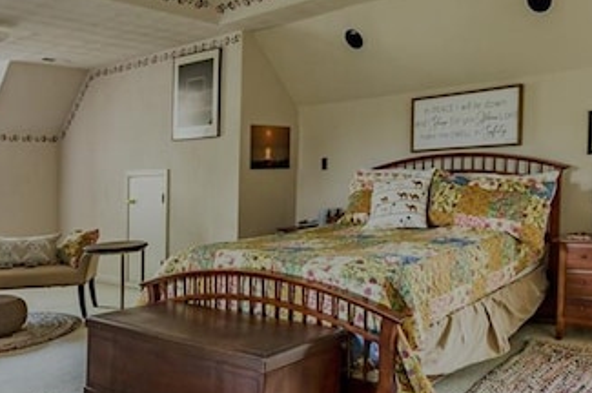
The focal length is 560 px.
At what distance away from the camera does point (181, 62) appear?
18.4 feet

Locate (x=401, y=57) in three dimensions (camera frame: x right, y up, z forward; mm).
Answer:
(887, 1156, 4662)

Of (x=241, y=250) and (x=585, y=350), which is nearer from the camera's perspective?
(x=241, y=250)

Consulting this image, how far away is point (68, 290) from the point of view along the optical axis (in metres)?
5.74

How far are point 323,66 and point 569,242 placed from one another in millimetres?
2632

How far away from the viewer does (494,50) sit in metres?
4.25

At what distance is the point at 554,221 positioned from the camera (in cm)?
410

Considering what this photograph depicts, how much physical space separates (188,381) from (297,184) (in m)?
3.58

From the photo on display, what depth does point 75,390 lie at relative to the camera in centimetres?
299

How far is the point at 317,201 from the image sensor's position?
5548mm

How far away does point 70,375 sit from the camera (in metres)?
3.21

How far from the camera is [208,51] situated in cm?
532

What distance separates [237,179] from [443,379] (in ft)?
8.94

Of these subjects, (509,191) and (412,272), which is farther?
(509,191)

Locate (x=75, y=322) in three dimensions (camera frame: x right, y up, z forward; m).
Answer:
(-1.66, -0.97, 4.39)

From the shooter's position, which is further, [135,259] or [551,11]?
[135,259]

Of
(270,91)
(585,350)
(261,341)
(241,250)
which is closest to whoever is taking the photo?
(261,341)

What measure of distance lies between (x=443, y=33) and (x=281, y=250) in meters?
2.42

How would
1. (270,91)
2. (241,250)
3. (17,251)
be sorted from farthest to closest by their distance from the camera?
(270,91) > (17,251) > (241,250)

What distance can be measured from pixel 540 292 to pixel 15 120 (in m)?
5.99

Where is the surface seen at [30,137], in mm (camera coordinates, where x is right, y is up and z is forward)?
(-3204, 711, 7087)

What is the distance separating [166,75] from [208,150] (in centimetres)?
102

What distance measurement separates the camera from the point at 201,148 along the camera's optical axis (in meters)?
5.44
